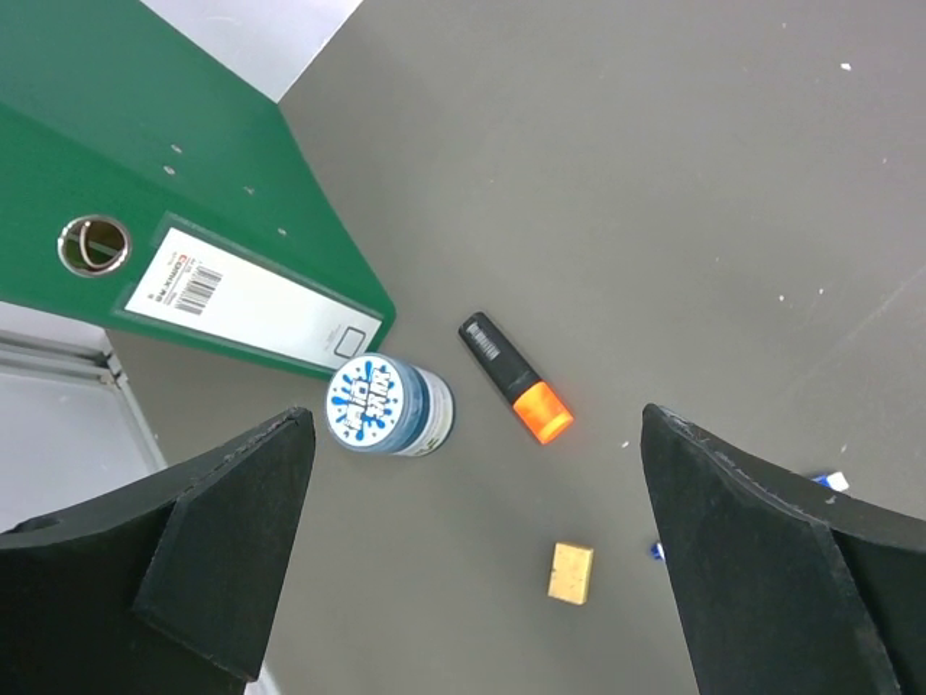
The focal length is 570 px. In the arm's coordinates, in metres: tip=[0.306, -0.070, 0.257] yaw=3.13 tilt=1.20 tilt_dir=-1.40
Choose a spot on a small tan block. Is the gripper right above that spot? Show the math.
Small tan block: at (570, 572)
Spot straight below the gripper: (638, 476)
Offset right in the picture: about -0.043 m
Offset up in the picture: about -0.057 m
Picture right, in the arm's axes = (cos(yaw), sin(yaw)) = (cos(3.13), sin(3.13)) = (-1.000, 0.012)
Picture up, in the arm's axes = (-sin(yaw), cos(yaw)) = (-0.012, -1.000)
Move = offset right * picture right + offset up * picture up = -0.043 * (-1.000, 0.012) + (-0.057) * (-0.012, -1.000) = (0.044, 0.056) m
Goal = tip + move = (0.306, -0.070) + (0.044, 0.056) = (0.350, -0.014) m
Distance to move = sqrt(0.044^2 + 0.056^2) = 0.071 m
Lined up (within 0.02 m)? 0.071 >= 0.02, so no
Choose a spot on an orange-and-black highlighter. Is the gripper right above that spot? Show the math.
Orange-and-black highlighter: at (538, 406)
Spot straight below the gripper: (638, 476)
Offset right in the picture: about -0.058 m
Offset up in the picture: about 0.046 m
Picture right, in the arm's axes = (cos(yaw), sin(yaw)) = (cos(3.13), sin(3.13)) = (-1.000, 0.012)
Picture up, in the arm's axes = (-sin(yaw), cos(yaw)) = (-0.012, -1.000)
Move = offset right * picture right + offset up * picture up = -0.058 * (-1.000, 0.012) + 0.046 * (-0.012, -1.000) = (0.057, -0.047) m
Goal = tip + move = (0.306, -0.070) + (0.057, -0.047) = (0.363, -0.117) m
Distance to move = sqrt(0.057^2 + (-0.047)^2) = 0.074 m
Lined up (within 0.02 m)? 0.074 >= 0.02, so no
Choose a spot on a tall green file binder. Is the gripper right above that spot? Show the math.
Tall green file binder: at (165, 209)
Spot straight below the gripper: (638, 476)
Offset right in the picture: about -0.171 m
Offset up in the picture: about 0.117 m
Picture right, in the arm's axes = (cos(yaw), sin(yaw)) = (cos(3.13), sin(3.13)) = (-1.000, 0.012)
Picture up, in the arm's axes = (-sin(yaw), cos(yaw)) = (-0.012, -1.000)
Move = offset right * picture right + offset up * picture up = -0.171 * (-1.000, 0.012) + 0.117 * (-0.012, -1.000) = (0.170, -0.119) m
Goal = tip + move = (0.306, -0.070) + (0.170, -0.119) = (0.476, -0.189) m
Distance to move = sqrt(0.170^2 + (-0.119)^2) = 0.208 m
Lined up (within 0.02 m)? 0.208 >= 0.02, so no
